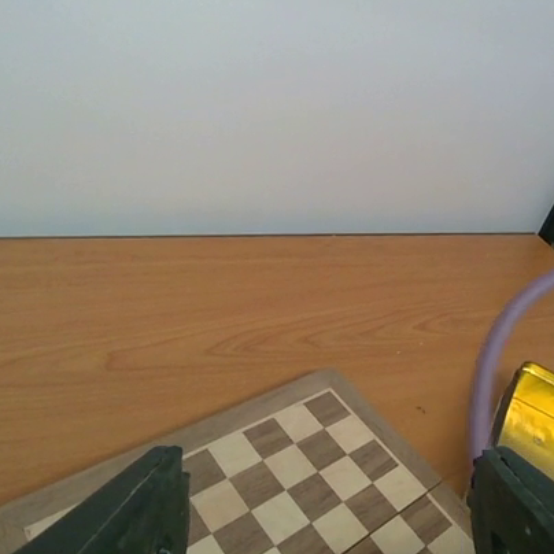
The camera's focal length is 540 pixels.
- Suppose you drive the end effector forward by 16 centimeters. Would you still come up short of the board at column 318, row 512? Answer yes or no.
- yes
